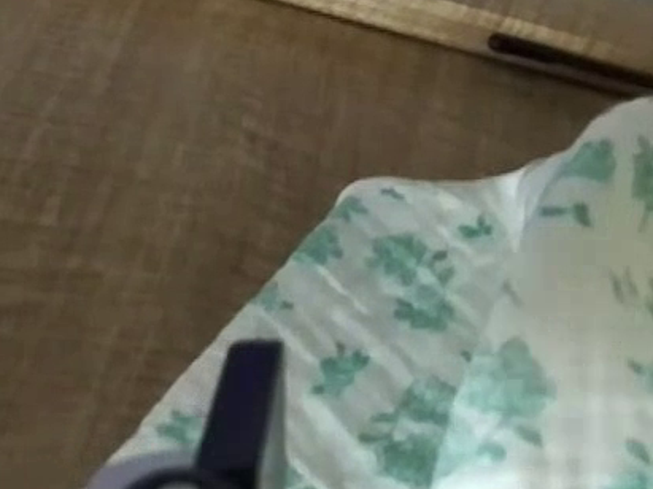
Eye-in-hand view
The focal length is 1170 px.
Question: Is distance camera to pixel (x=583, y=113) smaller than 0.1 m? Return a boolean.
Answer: false

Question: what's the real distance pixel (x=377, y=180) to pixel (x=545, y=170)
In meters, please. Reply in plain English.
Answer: ~0.043 m

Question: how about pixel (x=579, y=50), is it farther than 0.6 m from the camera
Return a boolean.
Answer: false

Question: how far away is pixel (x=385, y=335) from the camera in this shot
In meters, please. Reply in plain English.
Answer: 0.244 m.

